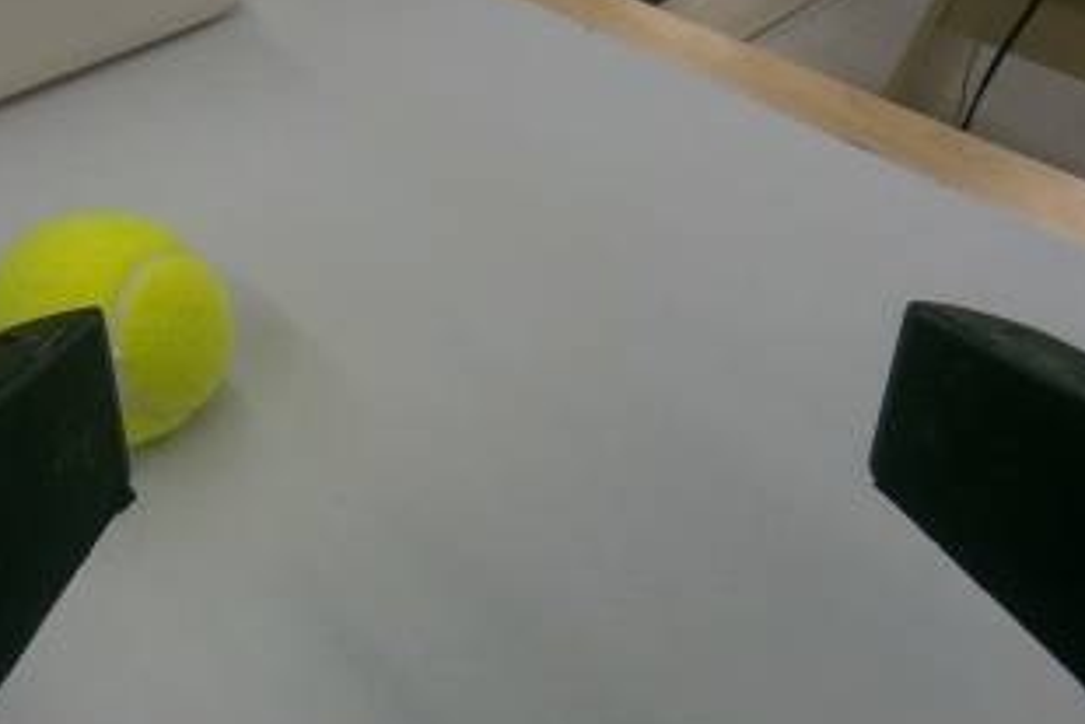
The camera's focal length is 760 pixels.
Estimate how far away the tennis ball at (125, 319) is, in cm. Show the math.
Physical size ≈ 6.2 cm
Endpoints: (18, 242), (214, 383)
Size in pixels = √((214 − 18)² + (383 − 242)²) = 241 px
Depth = focal length × physical size ÷ size in pixels = 760 × 6.2 ÷ 241 = 19.6 cm
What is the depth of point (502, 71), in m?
0.394
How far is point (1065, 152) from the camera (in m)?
1.557
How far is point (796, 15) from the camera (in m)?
1.965
